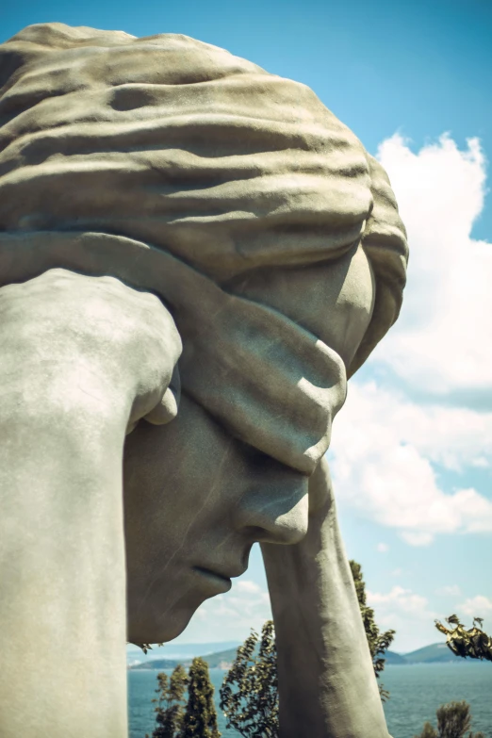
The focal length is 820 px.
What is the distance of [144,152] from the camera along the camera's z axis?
2979 millimetres

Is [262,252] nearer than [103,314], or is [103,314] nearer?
[103,314]

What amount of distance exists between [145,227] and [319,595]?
2.02 meters

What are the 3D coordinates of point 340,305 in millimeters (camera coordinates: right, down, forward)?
(384, -256, 3312)

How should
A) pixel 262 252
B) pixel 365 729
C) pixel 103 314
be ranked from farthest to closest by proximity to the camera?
pixel 365 729 → pixel 262 252 → pixel 103 314

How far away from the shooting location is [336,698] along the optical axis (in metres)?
3.86

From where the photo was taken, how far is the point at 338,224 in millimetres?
3180

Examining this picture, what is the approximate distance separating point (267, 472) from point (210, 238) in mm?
953

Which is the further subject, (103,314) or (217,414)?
(217,414)

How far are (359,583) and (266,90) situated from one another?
9174 millimetres

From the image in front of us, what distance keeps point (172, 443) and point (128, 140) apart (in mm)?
1132

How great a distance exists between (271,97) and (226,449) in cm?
140

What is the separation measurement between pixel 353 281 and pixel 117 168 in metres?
1.07

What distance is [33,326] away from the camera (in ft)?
7.41

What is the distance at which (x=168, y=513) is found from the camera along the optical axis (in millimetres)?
3135

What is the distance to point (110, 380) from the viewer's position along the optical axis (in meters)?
2.24

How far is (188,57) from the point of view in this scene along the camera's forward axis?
10.6ft

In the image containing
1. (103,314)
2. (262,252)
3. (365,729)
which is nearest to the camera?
(103,314)

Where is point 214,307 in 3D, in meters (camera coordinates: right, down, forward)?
(-0.12, -0.23, 3.08)

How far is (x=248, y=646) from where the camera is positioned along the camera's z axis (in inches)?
545

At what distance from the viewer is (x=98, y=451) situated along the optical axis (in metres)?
2.07

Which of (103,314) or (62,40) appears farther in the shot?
(62,40)

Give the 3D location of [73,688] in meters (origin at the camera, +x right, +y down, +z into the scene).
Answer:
(-0.38, 0.70, 1.79)
